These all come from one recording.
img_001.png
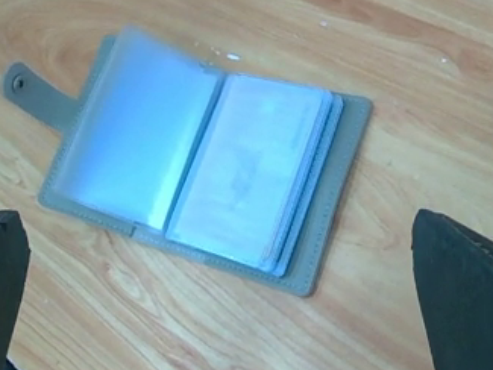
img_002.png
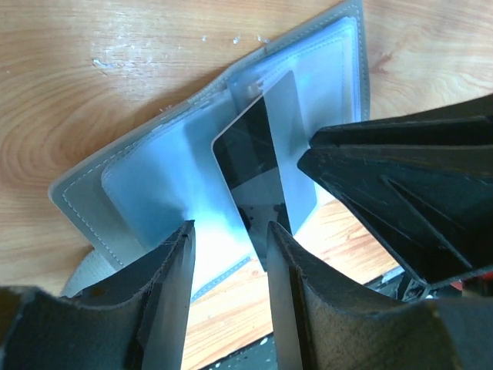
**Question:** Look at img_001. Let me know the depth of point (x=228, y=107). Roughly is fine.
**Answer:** About 34 cm

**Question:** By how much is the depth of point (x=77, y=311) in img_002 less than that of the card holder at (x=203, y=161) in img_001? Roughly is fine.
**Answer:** 30 cm

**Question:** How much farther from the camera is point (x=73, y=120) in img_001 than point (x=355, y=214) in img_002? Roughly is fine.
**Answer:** 19 cm

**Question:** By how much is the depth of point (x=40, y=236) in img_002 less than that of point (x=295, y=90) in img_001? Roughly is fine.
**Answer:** 21 cm

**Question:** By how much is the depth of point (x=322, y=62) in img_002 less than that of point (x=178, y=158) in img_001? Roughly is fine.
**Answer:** 20 cm

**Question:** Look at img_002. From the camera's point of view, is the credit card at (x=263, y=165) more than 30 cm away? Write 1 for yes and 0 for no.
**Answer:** 0

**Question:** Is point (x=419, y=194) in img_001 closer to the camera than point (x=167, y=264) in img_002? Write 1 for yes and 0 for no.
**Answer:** 0

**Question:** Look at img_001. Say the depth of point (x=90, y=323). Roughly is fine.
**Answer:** About 35 cm

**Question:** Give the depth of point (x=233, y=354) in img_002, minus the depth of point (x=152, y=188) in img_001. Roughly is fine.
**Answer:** -10 cm

